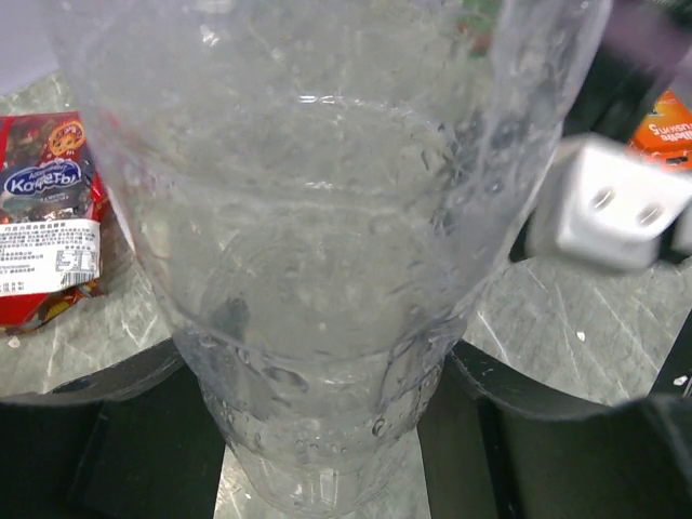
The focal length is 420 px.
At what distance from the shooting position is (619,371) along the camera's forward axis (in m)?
0.383

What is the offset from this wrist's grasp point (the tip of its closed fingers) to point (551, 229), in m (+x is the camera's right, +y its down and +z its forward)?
(0.089, -0.031, 0.020)

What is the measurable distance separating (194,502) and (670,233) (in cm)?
18.5

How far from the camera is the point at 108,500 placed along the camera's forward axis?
0.066 m

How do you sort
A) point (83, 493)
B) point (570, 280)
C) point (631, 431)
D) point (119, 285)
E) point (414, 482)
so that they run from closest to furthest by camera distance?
point (631, 431), point (83, 493), point (414, 482), point (119, 285), point (570, 280)

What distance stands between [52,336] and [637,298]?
546 mm

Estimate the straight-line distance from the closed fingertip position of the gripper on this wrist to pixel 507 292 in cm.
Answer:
30.9

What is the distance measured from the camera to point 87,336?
0.357 metres

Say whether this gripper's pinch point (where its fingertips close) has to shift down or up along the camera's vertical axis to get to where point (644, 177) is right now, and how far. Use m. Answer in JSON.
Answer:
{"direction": "up", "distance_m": 0.050}

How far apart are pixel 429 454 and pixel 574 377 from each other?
0.336 metres

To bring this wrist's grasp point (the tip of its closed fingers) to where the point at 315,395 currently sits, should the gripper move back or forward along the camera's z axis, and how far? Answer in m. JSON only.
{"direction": "back", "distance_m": 0.077}

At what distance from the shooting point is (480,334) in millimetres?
389

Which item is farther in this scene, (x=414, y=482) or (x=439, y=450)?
(x=414, y=482)

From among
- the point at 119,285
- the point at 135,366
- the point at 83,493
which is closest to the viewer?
the point at 83,493

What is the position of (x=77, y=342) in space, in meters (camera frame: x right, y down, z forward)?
(-0.226, 0.068, 0.354)

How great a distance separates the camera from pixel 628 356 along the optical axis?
39.1 centimetres

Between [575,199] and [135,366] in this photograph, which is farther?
[575,199]

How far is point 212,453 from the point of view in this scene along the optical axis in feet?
0.356

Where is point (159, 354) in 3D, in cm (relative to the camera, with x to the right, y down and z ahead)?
(-4.2, 2.1, 9.5)

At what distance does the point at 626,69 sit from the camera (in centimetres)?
20.1

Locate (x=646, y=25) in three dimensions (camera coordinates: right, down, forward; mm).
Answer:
(140, -110, 195)

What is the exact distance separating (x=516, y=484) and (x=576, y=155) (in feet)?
0.484

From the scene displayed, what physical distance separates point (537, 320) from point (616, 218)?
0.266m

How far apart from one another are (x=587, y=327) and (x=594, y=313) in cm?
1.8

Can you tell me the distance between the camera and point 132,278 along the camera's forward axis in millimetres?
385

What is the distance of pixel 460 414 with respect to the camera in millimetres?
78
